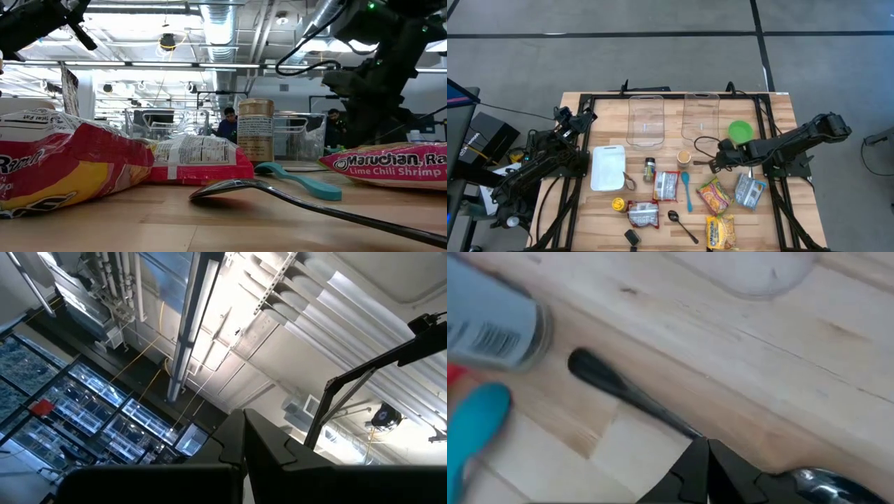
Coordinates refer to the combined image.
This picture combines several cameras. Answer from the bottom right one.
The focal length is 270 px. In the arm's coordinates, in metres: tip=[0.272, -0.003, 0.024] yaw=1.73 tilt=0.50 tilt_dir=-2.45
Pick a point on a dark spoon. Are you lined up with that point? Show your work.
Dark spoon: pixel (624, 389)
Where the gripper would land: (721, 441)
Offset right in the picture ≈ -0.057 m
Offset up in the picture ≈ 0.030 m
Picture right, in the arm's axes = (cos(yaw), sin(yaw)) = (cos(1.73), sin(1.73)) = (-0.159, 0.987)
Picture up, in the arm's axes = (-sin(yaw), cos(yaw)) = (-0.987, -0.159)
Move = offset right · picture right + offset up · picture up = -0.057 · (-0.159, 0.987) + 0.030 · (-0.987, -0.159) = (-0.021, -0.061) m
New position = tip + move = (0.272, -0.003) + (-0.021, -0.061) = (0.251, -0.064) m
Distance to move = √((-0.021)² + (-0.061)²) = 0.065 m
Lined up (within 0.02 m)? 0.065 ≥ 0.02, so no
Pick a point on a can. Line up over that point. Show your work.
Can: pixel (474, 323)
Where the gripper would land: (721, 441)
Offset right in the picture ≈ -0.108 m
Offset up in the picture ≈ 0.057 m
Picture right, in the arm's axes = (cos(yaw), sin(yaw)) = (cos(1.73), sin(1.73)) = (-0.159, 0.987)
Picture up, in the arm's axes = (-sin(yaw), cos(yaw)) = (-0.987, -0.159)
Move = offset right · picture right + offset up · picture up = -0.108 · (-0.159, 0.987) + 0.057 · (-0.987, -0.159) = (-0.039, -0.116) m
New position = tip + move = (0.272, -0.003) + (-0.039, -0.116) = (0.233, -0.119) m
Distance to move = √((-0.039)² + (-0.116)²) = 0.122 m
Already lined up (within 0.02 m)? 0.122 ≥ 0.02, so no
